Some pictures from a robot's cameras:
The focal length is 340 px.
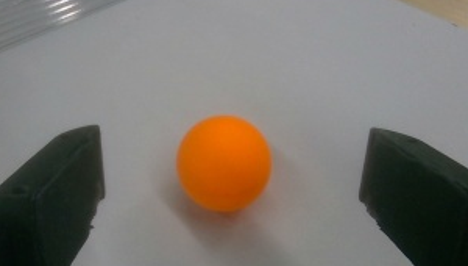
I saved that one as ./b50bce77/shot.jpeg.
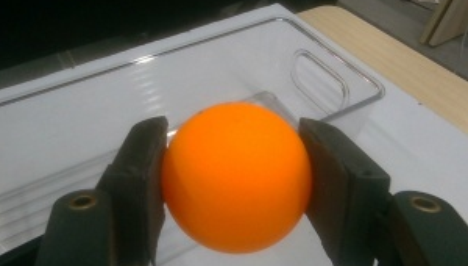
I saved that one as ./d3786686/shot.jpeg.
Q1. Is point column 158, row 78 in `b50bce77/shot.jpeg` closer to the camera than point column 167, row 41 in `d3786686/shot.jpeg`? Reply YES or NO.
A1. YES

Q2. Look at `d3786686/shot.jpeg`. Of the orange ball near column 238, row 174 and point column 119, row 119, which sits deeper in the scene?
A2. point column 119, row 119

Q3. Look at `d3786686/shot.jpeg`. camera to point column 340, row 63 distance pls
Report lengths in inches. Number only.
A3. 8.9

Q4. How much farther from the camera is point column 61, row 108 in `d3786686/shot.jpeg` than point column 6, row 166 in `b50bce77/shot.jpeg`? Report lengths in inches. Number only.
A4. 1.4

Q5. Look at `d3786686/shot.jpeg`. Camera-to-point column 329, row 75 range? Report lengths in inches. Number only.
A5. 9.3

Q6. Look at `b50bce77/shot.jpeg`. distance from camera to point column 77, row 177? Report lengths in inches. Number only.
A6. 2.9

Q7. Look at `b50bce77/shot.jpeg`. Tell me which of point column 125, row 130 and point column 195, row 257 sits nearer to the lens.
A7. point column 195, row 257

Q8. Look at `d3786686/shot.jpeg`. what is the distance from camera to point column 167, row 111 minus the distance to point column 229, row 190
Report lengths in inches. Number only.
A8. 7.3

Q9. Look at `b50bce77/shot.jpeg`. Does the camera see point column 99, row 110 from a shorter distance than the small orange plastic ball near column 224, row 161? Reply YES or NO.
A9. NO

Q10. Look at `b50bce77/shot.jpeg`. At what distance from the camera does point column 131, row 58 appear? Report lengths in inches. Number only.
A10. 8.5

